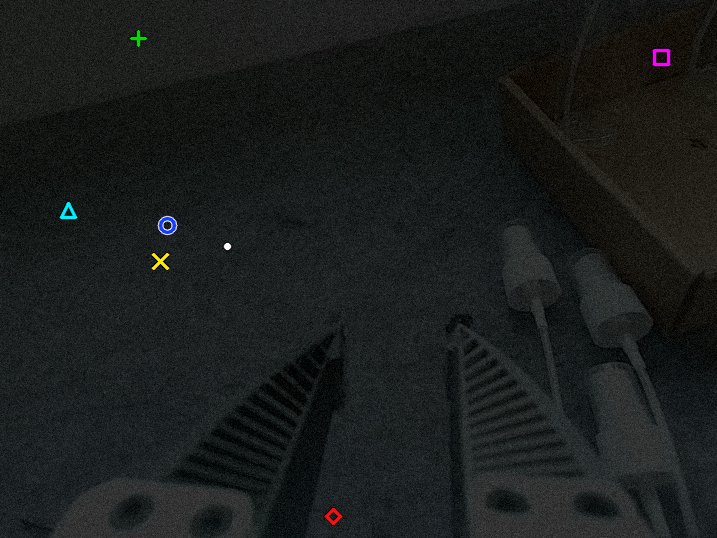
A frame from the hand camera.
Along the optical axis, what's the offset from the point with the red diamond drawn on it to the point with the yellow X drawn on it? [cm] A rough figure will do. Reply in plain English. By about 11 cm.
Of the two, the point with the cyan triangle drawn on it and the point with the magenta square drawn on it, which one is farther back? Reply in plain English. That's the point with the cyan triangle drawn on it.
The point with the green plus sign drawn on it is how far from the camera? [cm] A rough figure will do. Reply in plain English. Close to 40 cm.
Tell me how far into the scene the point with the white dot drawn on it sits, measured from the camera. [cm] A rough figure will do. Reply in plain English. That's 30 cm.
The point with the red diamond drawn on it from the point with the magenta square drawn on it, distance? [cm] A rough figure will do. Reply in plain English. Just about 30 cm.
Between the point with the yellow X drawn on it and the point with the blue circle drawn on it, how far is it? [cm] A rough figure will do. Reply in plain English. Looks like 3 cm.
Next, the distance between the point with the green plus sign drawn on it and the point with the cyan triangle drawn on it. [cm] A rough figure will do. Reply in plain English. I get 15 cm.
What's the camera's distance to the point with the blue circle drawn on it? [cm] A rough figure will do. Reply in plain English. Roughly 32 cm from the viewpoint.
